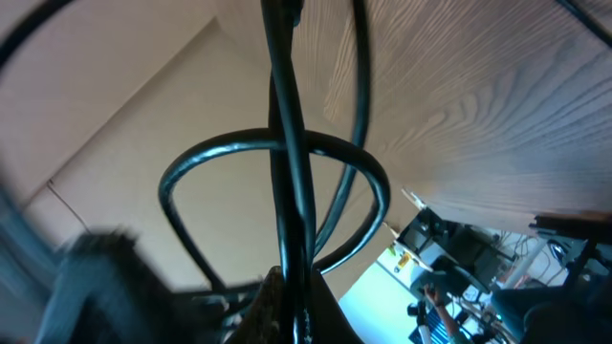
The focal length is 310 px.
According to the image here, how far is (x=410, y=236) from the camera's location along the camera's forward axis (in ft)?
11.767

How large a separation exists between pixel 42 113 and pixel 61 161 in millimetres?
203

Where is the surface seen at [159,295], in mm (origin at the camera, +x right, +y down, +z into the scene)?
(-52, 46, 112)

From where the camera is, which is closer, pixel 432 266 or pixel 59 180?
pixel 59 180

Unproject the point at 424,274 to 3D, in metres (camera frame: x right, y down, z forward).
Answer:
(1.378, 1.195, 3.528)

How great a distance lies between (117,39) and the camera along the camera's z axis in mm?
666

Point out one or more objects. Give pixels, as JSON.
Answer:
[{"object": "strand", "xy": [286, 143]}]

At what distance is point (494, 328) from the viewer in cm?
209.1

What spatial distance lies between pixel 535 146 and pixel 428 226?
137.37 inches

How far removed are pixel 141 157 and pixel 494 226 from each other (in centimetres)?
88.8

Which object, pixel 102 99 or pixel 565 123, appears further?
pixel 102 99

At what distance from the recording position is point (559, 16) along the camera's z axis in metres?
0.197

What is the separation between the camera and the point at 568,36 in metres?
0.203

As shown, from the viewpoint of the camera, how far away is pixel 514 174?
386mm

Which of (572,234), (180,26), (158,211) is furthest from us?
(158,211)

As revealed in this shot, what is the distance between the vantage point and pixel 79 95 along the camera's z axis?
70.7 centimetres

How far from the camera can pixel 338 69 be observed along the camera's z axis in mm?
513

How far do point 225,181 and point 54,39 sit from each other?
1.545 ft
